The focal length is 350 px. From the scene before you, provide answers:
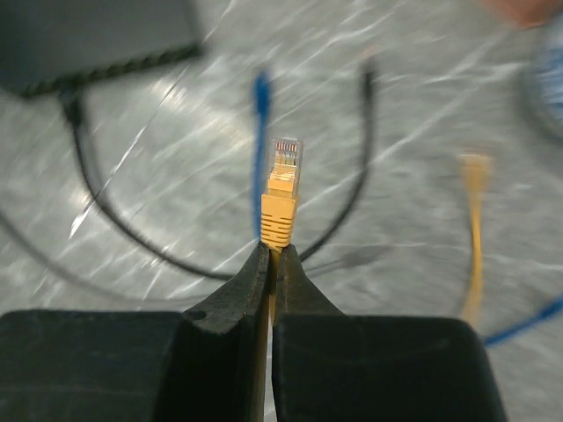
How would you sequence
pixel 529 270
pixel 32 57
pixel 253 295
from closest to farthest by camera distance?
pixel 253 295
pixel 32 57
pixel 529 270

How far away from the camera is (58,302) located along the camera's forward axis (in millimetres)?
289

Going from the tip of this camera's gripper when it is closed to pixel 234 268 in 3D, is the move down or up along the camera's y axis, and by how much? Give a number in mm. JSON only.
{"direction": "down", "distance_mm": 32}

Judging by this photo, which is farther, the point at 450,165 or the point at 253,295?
the point at 450,165

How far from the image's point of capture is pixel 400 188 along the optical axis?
0.980ft

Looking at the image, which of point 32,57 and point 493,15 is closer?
point 32,57

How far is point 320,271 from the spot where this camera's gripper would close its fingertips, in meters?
0.153

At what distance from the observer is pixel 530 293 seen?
30.1 cm

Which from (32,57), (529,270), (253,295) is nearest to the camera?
(253,295)

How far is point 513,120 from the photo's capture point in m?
0.303

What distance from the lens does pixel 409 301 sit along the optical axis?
0.297 metres

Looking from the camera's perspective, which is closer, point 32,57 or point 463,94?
point 32,57

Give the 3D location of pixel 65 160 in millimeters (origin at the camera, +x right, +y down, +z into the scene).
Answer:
(-189, -41, 291)

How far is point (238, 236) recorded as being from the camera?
11.57 inches

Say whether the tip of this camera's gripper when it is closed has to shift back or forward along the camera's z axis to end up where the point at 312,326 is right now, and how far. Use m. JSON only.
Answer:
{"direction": "back", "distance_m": 0.116}

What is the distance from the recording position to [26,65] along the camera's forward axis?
266 millimetres

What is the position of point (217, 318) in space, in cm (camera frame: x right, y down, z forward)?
(-1.5, 2.3, 7.2)

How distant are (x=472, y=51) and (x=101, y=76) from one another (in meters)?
0.320

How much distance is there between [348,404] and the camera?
0.095 feet

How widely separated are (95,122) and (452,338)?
32.7 centimetres

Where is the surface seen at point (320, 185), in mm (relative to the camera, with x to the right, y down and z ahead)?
(28, -21, 297)

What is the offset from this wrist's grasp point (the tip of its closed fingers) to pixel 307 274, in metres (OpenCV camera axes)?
(0.022, 0.037, 0.146)

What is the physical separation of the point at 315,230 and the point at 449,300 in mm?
131

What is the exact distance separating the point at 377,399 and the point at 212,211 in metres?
0.274

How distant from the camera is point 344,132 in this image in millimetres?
298

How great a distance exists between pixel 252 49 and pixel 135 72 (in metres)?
0.102

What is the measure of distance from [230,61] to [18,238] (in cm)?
23.4
